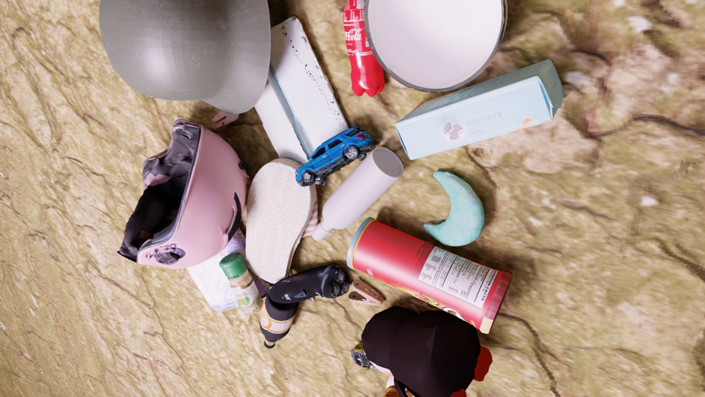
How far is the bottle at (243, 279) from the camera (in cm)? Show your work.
Edges: (228, 254), (256, 311)
Real size: about 11.1 cm
Size in pixels = sqrt((256 - 228)^2 + (311 - 254)^2) = 64 px
Focal length: about 510 px
Distance = focal length * real size / size in pixels = 510 * 11.1 / 64 = 88.5 cm
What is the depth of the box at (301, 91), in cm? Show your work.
Edges: (271, 28), (324, 141)
Real size: about 17.8 cm
Size in pixels = sqrt((324 - 271)^2 + (141 - 28)^2) = 125 px
Distance = focal length * real size / size in pixels = 510 * 17.8 / 125 = 72.6 cm
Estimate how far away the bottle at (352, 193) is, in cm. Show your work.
Edges: (312, 237), (395, 154)
Real size: about 17.2 cm
Size in pixels = sqrt((395 - 312)^2 + (237 - 154)^2) = 117 px
Distance = focal length * real size / size in pixels = 510 * 17.2 / 117 = 75.0 cm
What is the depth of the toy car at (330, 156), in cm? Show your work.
Edges: (296, 180), (368, 134)
Real size: about 11.8 cm
Size in pixels = sqrt((368 - 296)^2 + (180 - 134)^2) = 85 px
Distance = focal length * real size / size in pixels = 510 * 11.8 / 85 = 70.8 cm
